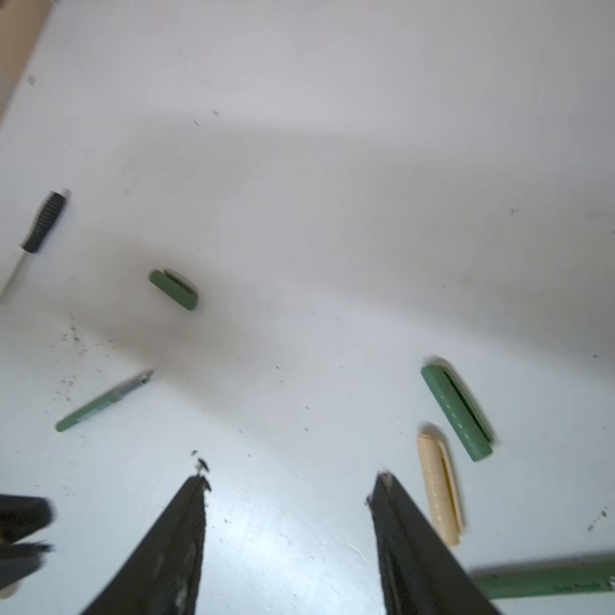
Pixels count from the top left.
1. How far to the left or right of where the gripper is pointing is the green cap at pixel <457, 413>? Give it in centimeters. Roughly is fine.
That's 11 cm to the right.
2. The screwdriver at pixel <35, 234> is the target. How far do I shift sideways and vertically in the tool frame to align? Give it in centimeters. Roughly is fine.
Shift 30 cm to the left and 3 cm down.
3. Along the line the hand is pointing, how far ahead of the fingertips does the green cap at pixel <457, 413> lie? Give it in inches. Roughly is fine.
Looks like 4 in.
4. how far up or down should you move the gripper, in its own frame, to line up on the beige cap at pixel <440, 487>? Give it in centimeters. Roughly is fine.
For the arm to point straight at the beige cap at pixel <440, 487>, its up/down shift in the gripper's own frame is 10 cm down.
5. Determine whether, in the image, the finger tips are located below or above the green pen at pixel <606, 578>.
The finger tips appear above the green pen at pixel <606, 578> in the image.
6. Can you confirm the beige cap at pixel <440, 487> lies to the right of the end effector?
Yes
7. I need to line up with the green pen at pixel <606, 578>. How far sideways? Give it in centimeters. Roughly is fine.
Approximately 16 cm to the right.
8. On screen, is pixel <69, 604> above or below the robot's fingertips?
In the image, pixel <69, 604> is below the robot's fingertips.
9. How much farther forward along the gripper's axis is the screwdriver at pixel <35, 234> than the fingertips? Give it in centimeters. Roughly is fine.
Still 34 cm.
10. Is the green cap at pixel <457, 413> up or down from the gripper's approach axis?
To aim directly at the green cap at pixel <457, 413>, the end effector must shift, in its own frame, down.
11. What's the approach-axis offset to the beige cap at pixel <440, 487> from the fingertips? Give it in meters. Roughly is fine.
That'd be 0.08 m.
